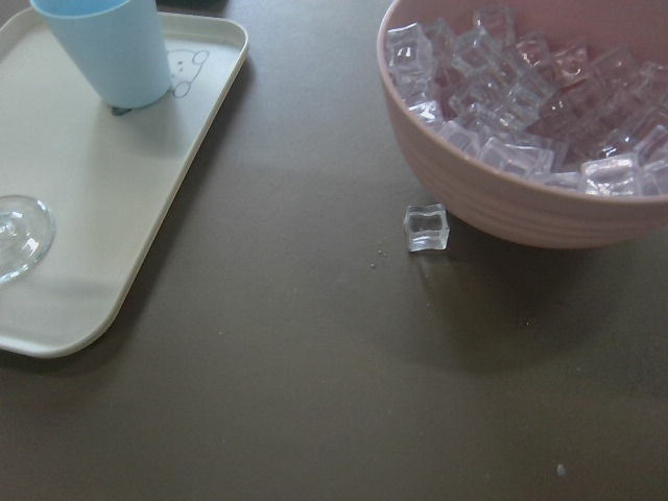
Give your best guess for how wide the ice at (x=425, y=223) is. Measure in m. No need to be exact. 0.03 m
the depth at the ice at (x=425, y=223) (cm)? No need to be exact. 31 cm
